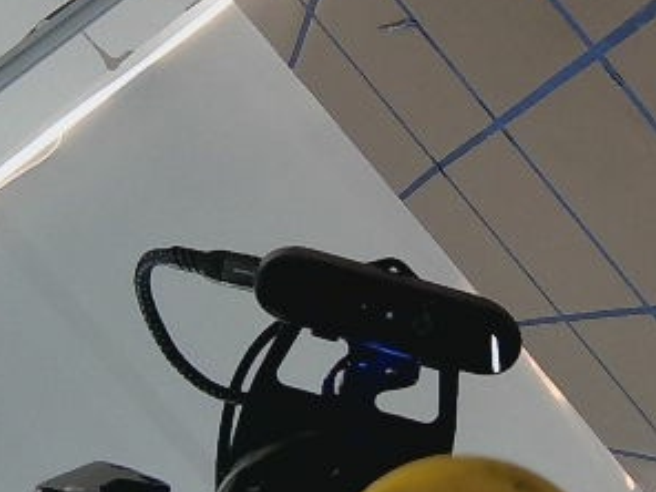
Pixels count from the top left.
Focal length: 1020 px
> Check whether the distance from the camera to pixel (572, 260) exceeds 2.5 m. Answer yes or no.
No.
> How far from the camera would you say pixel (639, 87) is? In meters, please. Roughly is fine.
0.74
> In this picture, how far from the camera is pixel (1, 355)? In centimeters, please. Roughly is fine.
235
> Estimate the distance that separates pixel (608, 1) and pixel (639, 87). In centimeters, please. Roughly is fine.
8
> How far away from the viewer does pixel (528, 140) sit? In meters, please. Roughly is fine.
0.97
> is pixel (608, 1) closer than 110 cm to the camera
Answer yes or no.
Yes.
